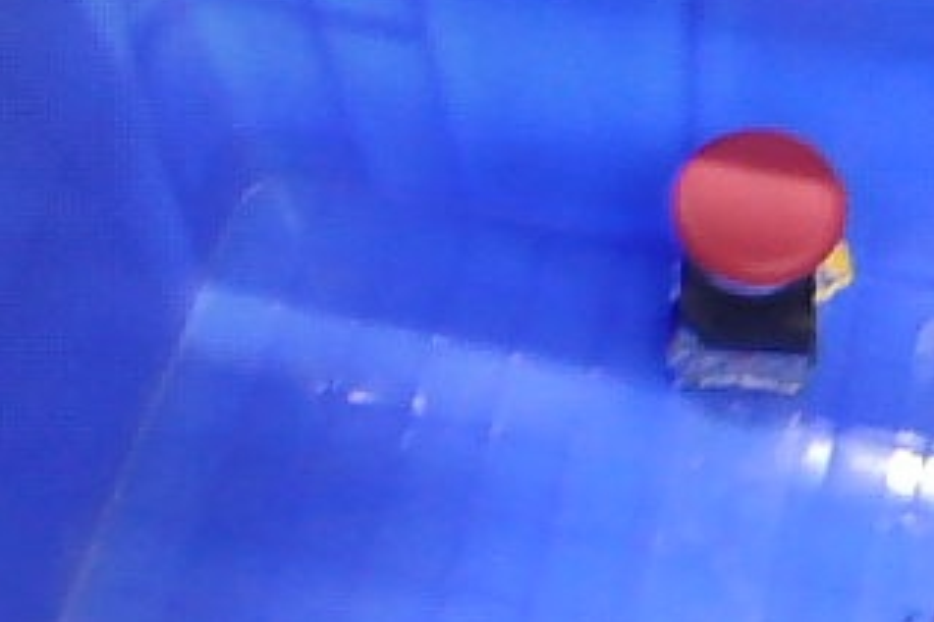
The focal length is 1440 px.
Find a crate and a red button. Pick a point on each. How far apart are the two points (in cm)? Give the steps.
Crate: pixel (145, 254), depth ≈ 36.3 cm
Red button: pixel (761, 201), depth ≈ 30.7 cm
Gap in the image plane ≈ 14.8 cm
Depth gap = 36.3 - 30.7 = 5.6 cm
Distance = sqrt(gap in the image plane^2 + depth gap^2) = sqrt(14.8^2 + 5.6^2) = 15.8 cm
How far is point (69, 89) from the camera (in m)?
0.313
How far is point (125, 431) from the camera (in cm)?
36.7
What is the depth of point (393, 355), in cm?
38.0
